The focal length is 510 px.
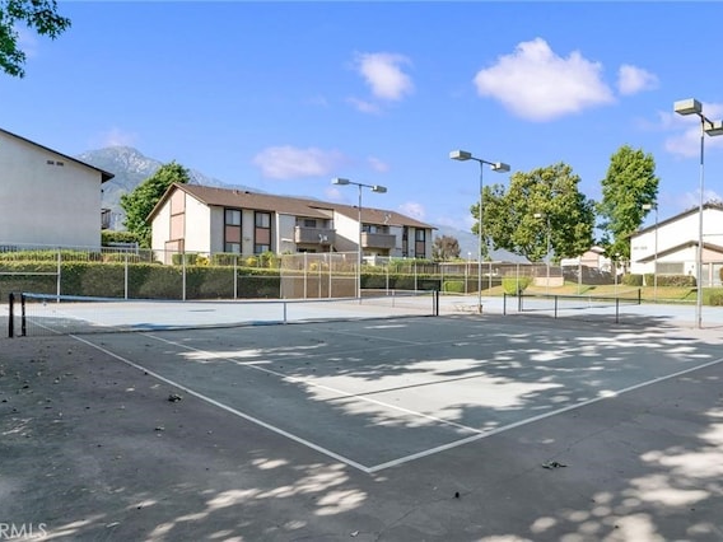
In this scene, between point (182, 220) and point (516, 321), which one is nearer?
point (516, 321)

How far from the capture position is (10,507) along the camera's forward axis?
11.7 ft

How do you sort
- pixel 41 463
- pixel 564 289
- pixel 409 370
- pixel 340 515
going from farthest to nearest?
pixel 564 289 → pixel 409 370 → pixel 41 463 → pixel 340 515

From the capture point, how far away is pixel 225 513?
3.46 metres

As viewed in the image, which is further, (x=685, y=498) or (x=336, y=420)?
(x=336, y=420)

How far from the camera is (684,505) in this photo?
361 centimetres

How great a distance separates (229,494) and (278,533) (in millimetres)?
740

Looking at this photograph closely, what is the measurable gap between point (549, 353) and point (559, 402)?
456 centimetres

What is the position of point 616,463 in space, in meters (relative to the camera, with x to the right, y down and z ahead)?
(2.24, 1.69, 4.44)

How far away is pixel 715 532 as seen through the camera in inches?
126

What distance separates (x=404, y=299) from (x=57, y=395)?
1160 inches

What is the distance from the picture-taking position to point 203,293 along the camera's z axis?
31654 mm

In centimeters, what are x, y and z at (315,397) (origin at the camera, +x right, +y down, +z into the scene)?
(-61, 168, 684)

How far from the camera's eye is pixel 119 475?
4.12 m

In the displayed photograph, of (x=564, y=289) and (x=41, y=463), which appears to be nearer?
(x=41, y=463)

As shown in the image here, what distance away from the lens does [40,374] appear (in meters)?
7.96

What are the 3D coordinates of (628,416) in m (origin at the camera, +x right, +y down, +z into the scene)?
(3.17, 1.73, 6.01)

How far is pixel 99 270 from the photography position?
27.4 metres

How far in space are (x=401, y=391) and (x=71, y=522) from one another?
4.60 metres

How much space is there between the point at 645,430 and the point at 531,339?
8221 mm

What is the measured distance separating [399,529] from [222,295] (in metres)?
30.6

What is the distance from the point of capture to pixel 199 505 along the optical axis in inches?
141

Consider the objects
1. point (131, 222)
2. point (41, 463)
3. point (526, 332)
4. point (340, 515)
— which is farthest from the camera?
point (131, 222)
